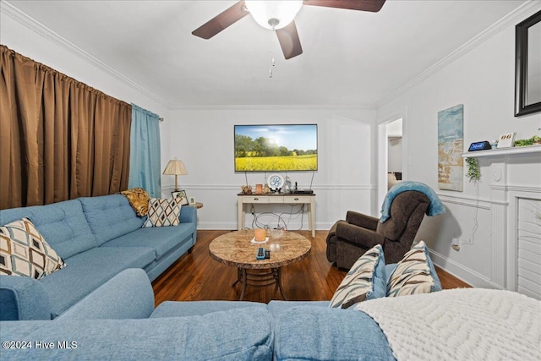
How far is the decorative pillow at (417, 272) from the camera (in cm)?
84.5
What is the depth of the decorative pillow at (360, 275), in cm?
91.0
